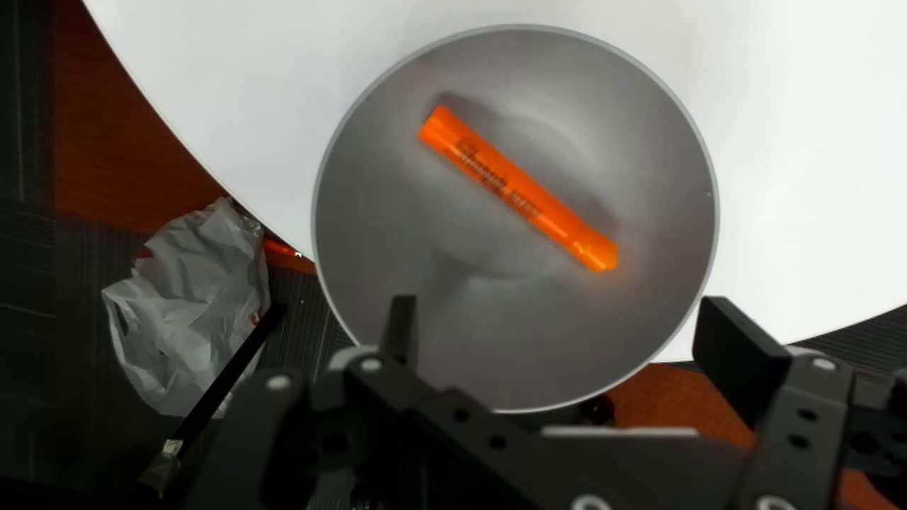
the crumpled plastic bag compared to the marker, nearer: The marker
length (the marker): 12.4 centimetres
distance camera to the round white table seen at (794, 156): 27.4 centimetres
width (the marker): 1.9 centimetres
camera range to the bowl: 25.1 centimetres
